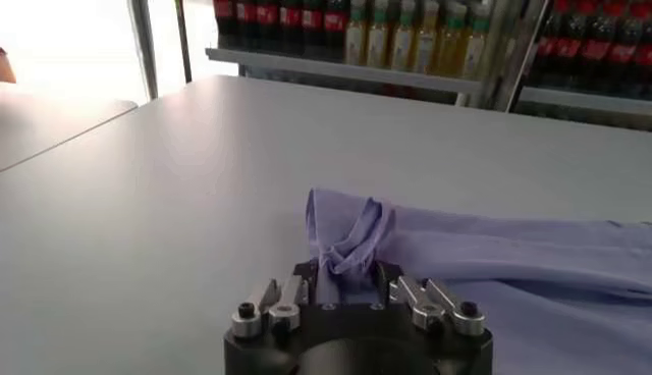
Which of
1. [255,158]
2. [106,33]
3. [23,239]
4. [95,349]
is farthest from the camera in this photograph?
[106,33]

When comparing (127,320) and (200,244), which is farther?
(200,244)

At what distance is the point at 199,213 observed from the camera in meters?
0.260

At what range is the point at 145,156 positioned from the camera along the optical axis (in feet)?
1.048

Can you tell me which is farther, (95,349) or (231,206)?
(231,206)

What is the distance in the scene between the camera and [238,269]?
0.728ft

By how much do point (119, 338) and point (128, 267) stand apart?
4.8 centimetres

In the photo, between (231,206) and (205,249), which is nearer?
(205,249)

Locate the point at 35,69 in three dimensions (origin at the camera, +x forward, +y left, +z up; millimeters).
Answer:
(1851, 1616, 684)

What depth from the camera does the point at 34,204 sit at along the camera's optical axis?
0.263 metres

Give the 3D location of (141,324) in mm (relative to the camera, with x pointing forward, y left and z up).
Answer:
(189, 105, -74)

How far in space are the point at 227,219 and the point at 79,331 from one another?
0.111 m

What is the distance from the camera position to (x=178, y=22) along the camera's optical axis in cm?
98.0

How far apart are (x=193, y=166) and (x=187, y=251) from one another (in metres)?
0.108

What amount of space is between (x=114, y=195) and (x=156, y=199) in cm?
3.5

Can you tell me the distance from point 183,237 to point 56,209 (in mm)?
113

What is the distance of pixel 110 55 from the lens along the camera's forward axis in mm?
1819

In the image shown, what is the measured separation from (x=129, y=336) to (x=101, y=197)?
0.135m

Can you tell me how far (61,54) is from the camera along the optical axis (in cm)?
181.7

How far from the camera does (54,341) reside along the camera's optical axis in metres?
0.178

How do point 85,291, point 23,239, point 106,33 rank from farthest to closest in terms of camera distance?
point 106,33 → point 23,239 → point 85,291

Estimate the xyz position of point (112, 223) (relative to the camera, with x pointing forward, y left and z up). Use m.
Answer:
(0.245, 0.157, -0.022)

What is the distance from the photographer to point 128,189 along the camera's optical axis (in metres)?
0.278
